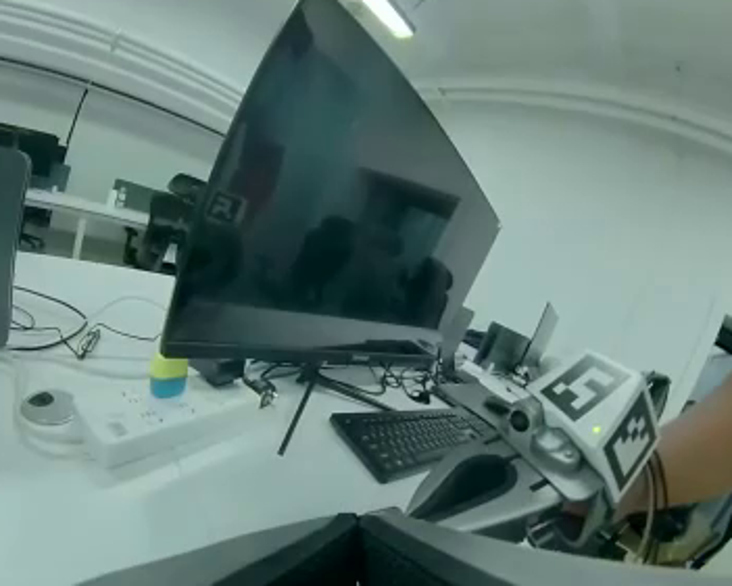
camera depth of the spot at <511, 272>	244.4 centimeters
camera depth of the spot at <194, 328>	27.5 centimeters
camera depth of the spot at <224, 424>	34.6 centimeters
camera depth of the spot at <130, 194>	248.5 centimeters
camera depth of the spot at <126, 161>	264.0 centimeters
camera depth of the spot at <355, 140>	33.3 centimeters
